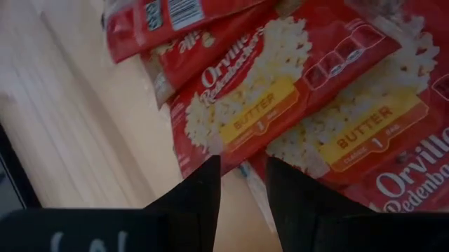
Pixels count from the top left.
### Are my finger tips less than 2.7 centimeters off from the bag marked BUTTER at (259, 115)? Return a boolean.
false

